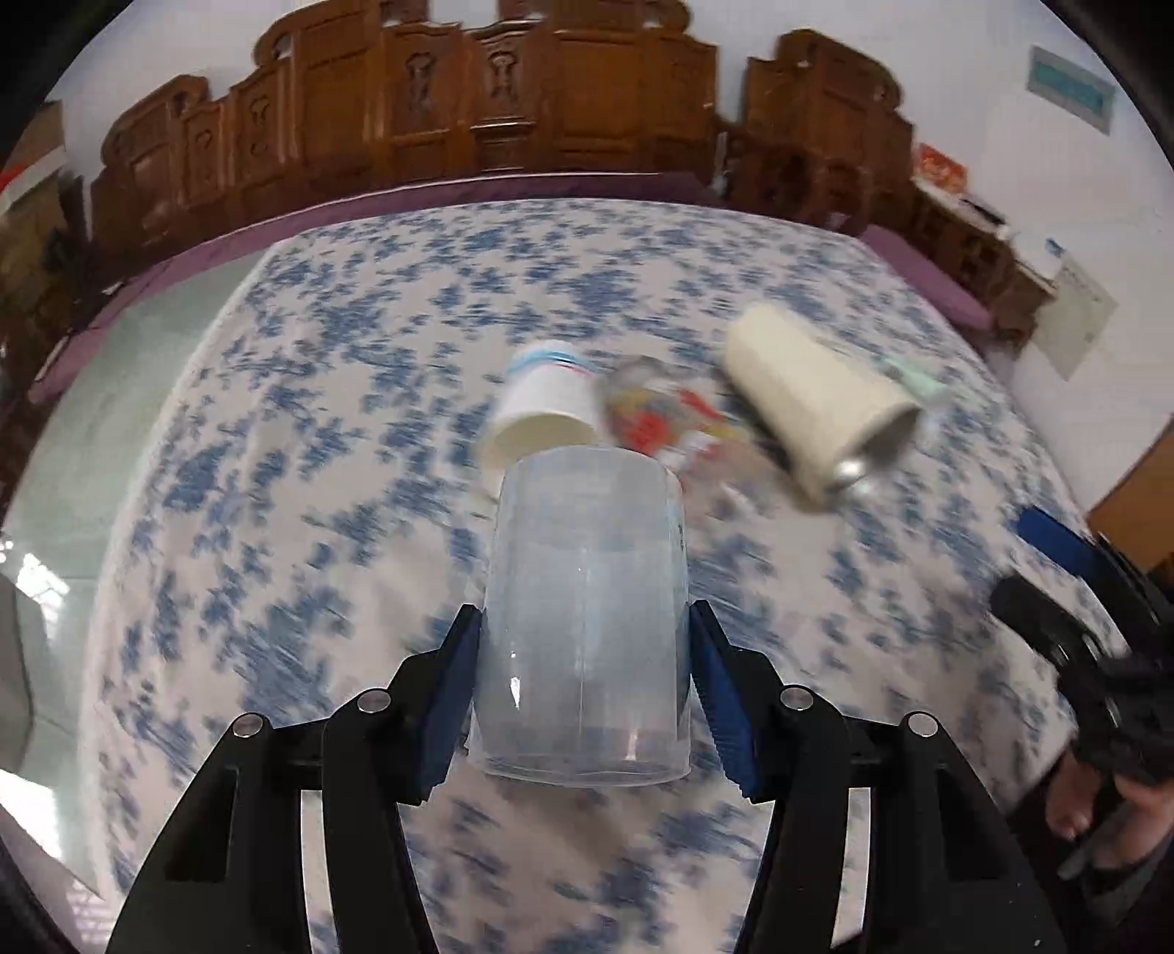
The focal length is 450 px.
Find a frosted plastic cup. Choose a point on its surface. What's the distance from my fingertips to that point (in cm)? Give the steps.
Where the fingertips would meet: at (585, 616), depth ≈ 13.1 cm
Frosted plastic cup: at (580, 697), depth ≈ 8.4 cm
Forward = object depth - fingertip depth = 8.4 - 13.1 = -4.7 cm
Right of the fingertips ≈ -0.1 cm
Down from the fingertips ≈ 0.5 cm
Total distance = √(forward² + right² + down²) = √((-4.7)² + (-0.1)² + 0.5²) = 4.7 cm
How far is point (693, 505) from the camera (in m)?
0.26
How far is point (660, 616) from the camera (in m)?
0.10
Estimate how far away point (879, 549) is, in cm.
25.0
